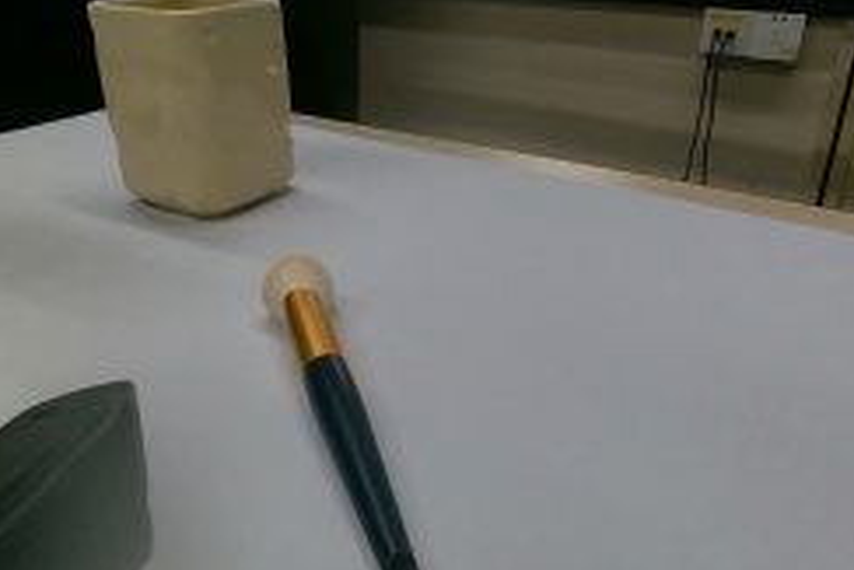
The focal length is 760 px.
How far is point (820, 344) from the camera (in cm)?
30.3
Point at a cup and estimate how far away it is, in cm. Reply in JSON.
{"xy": [187, 43], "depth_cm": 37.4}
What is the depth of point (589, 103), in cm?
155.9
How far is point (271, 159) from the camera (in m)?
0.438
